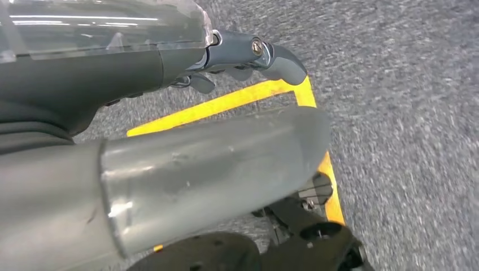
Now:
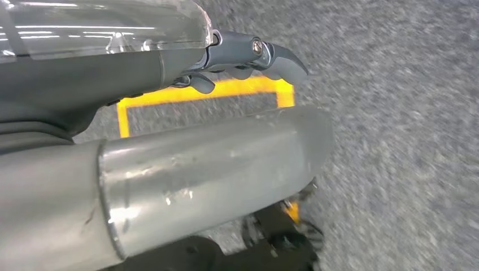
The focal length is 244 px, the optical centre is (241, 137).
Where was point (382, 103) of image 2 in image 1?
[407, 78]
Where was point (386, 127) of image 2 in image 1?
[418, 101]
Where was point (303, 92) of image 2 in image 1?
[321, 84]
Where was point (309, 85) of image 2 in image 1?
[326, 76]
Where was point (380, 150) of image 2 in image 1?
[418, 127]
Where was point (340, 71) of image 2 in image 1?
[355, 55]
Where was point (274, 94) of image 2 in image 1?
[291, 92]
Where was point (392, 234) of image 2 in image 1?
[458, 219]
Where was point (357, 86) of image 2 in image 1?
[377, 66]
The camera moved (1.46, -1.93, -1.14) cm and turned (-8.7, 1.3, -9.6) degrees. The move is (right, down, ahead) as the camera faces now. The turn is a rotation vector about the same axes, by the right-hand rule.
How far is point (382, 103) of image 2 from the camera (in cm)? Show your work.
Match in image 1: (407, 78)
Lens distortion: small
With the camera's turn undone = (407, 78) rotated by (8.7, -1.3, 9.6) degrees = (416, 68)
Disparity in y = 68 − 103 = -35 px
Pixels from centre = 68 − 137 = -69 px
Depth = (focal length × move down − pixels from centre × move ahead) ÷ disparity = (244 × (-1.93) − (-69) × (-1.14)) ÷ (-35) = (-470.92 − 78.66) ÷ (-35) = -549.58 ÷ (-35) = 15.7 cm
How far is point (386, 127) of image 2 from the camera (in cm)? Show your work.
Match in image 1: (418, 101)
Lens distortion: small
With the camera's turn undone = (418, 101) rotated by (8.7, -1.3, 9.6) degrees = (421, 93)
Disparity in x = 421 − 386 = 35 px
Pixels from centre = 421 − 241 = 180 px
Depth = (focal length × move right − pixels from centre × move ahead) ÷ disparity = (244 × 1.46 − 180 × (-1.14)) ÷ 35 = (356.24 − (-205.2)) ÷ 35 = 561.44 ÷ 35 = 16.0 cm
